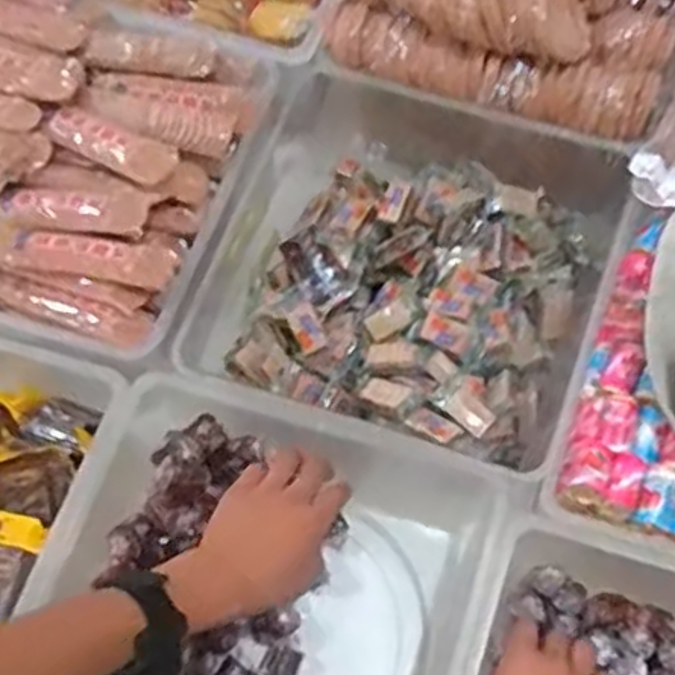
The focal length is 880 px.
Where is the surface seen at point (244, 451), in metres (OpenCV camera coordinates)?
(-0.073, 0.092, 0.704)

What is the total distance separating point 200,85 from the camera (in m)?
0.749

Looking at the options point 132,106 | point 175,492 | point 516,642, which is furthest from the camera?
point 132,106

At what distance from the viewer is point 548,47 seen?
2.277 feet

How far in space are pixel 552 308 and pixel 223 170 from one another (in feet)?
0.967

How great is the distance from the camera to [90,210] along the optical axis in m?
0.702

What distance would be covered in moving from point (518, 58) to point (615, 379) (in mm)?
268

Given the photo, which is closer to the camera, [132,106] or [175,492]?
[175,492]

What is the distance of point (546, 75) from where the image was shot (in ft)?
2.307

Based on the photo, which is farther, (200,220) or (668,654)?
(200,220)

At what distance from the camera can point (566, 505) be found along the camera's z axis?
0.601 m

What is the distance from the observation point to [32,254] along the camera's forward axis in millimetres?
705

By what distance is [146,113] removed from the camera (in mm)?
745

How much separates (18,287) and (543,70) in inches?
17.63

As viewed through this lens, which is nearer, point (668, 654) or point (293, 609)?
point (668, 654)

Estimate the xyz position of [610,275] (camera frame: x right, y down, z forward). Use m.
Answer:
(0.211, -0.047, 0.665)

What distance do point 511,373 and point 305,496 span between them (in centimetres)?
20.0

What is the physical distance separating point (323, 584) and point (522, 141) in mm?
422

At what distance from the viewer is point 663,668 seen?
60.4 centimetres

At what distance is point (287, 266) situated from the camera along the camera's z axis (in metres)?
0.769

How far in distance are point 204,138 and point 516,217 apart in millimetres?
264

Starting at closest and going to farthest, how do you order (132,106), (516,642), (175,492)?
(516,642) < (175,492) < (132,106)

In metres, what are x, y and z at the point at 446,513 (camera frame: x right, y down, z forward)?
(0.090, 0.145, 0.707)
